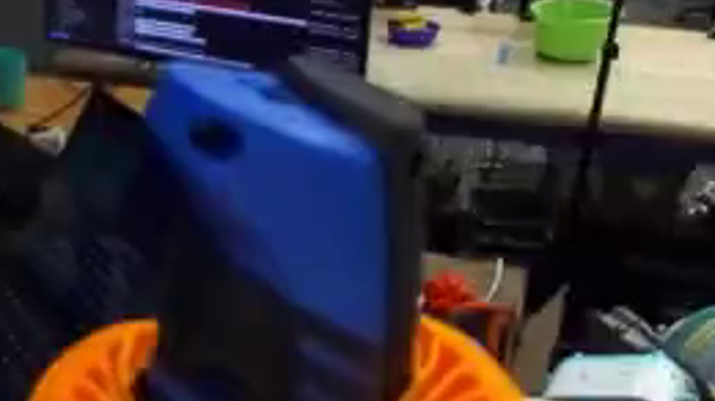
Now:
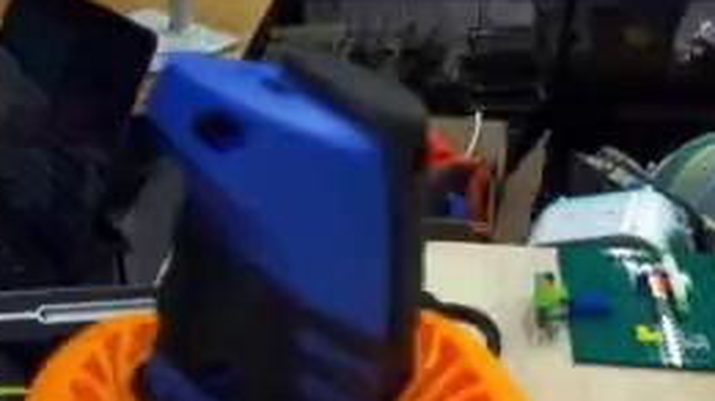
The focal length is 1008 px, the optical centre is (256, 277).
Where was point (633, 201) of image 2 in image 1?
[645, 365]
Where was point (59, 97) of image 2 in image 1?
[121, 214]
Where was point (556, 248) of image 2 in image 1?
out of view
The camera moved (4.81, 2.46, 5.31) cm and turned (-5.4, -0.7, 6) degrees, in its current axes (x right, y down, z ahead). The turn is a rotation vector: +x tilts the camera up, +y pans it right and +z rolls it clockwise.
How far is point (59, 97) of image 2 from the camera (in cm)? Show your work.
Match in image 1: (121, 214)
Lens distortion: small
Without the rotation = (121, 214) rotated by (5.4, 0.7, -6) degrees = (121, 132)
Disparity in x = 121 − 59 = 62 px
Pixels from centre = 121 − 256 = -135 px
Depth = (focal length × move right − pixels from centre × move ahead) / disparity = (1008 × 4.81 − (-135) × 5.31) / 62 = (4848.48 − (-716.85)) / 62 = 5565.33 / 62 = 89.8 cm
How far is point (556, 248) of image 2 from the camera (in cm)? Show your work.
Match in image 1: out of view, so can't triangulate
Estimated depth ≈ 90.6 cm
